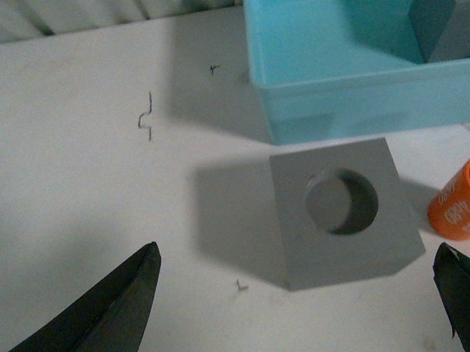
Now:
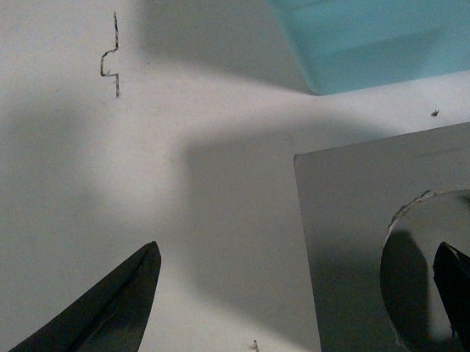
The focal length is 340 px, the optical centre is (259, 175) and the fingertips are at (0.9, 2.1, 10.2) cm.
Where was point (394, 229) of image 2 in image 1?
[311, 185]
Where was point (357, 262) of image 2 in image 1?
[296, 195]
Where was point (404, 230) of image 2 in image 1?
[315, 188]
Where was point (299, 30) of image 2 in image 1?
[270, 109]
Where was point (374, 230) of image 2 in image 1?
[302, 182]
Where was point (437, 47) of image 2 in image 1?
[333, 122]
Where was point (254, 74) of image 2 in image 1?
[240, 132]
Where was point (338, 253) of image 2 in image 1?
[288, 192]
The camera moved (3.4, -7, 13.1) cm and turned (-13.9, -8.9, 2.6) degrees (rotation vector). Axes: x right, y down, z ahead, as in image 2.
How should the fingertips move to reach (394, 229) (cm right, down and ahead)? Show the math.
Same point in image 1: (311, 185)
Lens distortion: small
With the camera's turn undone = (311, 185) rotated by (13.9, 8.9, -2.6) degrees = (368, 96)
Shift in y = 96 - 229 = -133 px
Pixels from centre = 96 - 175 = -79 px
Depth = (focal length * move down - pixels from centre * move ahead) / shift = (340 * (-7) - (-79) * 13.1) / (-133) = (-2380 - (-1034.9)) / (-133) = -1345.1 / (-133) = 10.1 cm
Right of the camera = (x - centre x) * depth / focal length = (394 - 259) * 10.1 / 340 = 4.0 cm
Down from the camera = (y - centre y) * depth / focal length = (229 - 175) * 10.1 / 340 = 1.6 cm
Offset = (right, down, depth) - fingertips = (4.0, 1.6, 10.1) - (0.9, 2.1, 10.2) = (3.1, -0.5, -0.1) cm
Between the fingers? maybe
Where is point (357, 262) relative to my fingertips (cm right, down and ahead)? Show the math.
Same point in image 1: (296, 195)
Lens distortion: small
With the camera's turn undone = (296, 195) rotated by (13.9, 8.9, -2.6) degrees = (351, 108)
Shift in y = 108 - 262 = -154 px
Pixels from centre = 108 - 175 = -67 px
Depth = (focal length * move down - pixels from centre * move ahead) / shift = (340 * (-7) - (-67) * 13.1) / (-154) = (-2380 - (-877.7)) / (-154) = -1502.3 / (-154) = 9.8 cm
Right of the camera = (x - centre x) * depth / focal length = (357 - 259) * 9.8 / 340 = 2.8 cm
Down from the camera = (y - centre y) * depth / focal length = (262 - 175) * 9.8 / 340 = 2.5 cm
Offset = (right, down, depth) - fingertips = (2.8, 2.5, 9.8) - (0.9, 2.1, 10.2) = (1.9, 0.4, -0.4) cm
Between the fingers? yes
